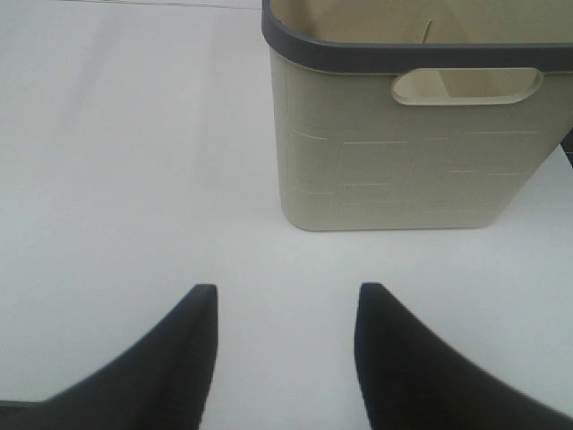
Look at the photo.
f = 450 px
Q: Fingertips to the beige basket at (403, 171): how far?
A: Roughly 22.0 centimeters.
